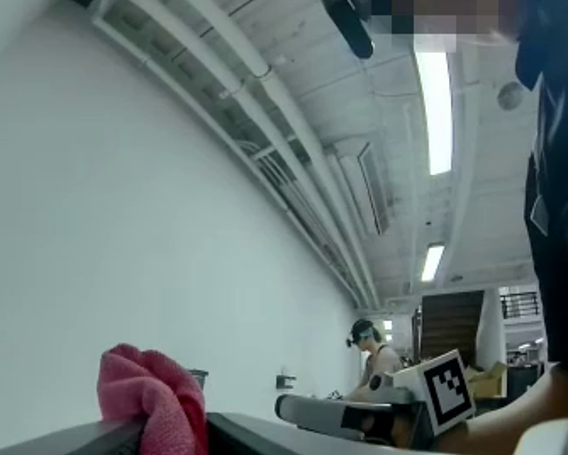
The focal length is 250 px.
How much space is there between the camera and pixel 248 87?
1.410 meters

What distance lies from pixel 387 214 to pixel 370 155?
84.9cm

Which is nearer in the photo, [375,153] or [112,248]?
[112,248]

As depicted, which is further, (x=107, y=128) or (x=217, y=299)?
(x=217, y=299)

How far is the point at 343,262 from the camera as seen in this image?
332.0cm

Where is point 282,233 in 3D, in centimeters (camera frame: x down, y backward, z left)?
(4.7, -221.7, 1.2)

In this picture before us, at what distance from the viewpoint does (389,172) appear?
94.70 inches

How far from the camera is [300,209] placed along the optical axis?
2466 mm

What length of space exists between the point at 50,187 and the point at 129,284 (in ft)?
1.451

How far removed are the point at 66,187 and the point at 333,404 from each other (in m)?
0.925

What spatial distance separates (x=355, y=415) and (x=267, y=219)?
183.0cm

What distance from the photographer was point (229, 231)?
149.2 cm

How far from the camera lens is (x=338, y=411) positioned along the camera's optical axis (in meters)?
0.194

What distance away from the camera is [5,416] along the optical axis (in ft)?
0.887

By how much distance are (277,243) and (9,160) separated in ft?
5.834

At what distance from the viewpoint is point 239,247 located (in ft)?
5.082

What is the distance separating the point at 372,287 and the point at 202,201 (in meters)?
3.078

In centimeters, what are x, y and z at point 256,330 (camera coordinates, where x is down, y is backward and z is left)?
(62.0, -150.2, 13.9)

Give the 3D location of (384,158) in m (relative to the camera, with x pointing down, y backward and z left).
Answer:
(-0.575, -2.287, -0.841)

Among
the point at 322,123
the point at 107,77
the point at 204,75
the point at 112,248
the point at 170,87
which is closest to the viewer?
the point at 112,248

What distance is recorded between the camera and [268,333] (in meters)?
1.628

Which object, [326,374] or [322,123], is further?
[326,374]

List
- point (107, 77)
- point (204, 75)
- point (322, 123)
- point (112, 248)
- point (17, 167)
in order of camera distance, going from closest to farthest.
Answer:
point (17, 167) < point (112, 248) < point (107, 77) < point (204, 75) < point (322, 123)
